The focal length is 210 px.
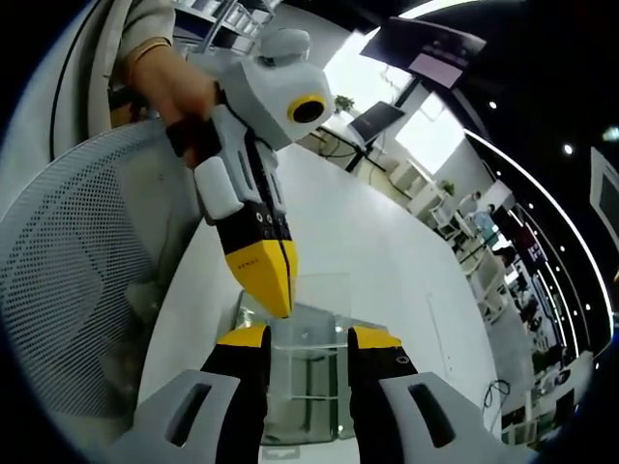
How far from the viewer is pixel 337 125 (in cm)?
84.5

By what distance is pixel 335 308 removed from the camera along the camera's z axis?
0.384 feet

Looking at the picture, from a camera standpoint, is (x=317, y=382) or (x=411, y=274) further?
(x=411, y=274)

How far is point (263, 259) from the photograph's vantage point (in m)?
0.10

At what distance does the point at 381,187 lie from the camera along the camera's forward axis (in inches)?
146.86

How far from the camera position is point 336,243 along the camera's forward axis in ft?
1.37

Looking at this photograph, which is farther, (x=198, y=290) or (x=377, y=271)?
(x=377, y=271)

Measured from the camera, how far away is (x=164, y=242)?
0.21 meters

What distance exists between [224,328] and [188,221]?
0.16 metres

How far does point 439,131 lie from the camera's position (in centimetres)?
390.0

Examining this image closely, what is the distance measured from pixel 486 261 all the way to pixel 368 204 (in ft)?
5.74

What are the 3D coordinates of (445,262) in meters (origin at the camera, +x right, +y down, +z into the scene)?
(0.617, 0.120, 0.784)

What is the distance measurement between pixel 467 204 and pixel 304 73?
4702 mm

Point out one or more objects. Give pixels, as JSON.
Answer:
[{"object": "box", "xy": [309, 396]}, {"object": "divider", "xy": [324, 314]}]

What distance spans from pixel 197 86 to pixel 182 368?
0.24 m

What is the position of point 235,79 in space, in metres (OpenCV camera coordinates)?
(-0.045, -0.095, 0.091)

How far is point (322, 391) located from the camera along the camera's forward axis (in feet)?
0.60

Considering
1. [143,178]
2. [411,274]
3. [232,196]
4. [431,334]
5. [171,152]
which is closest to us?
[232,196]
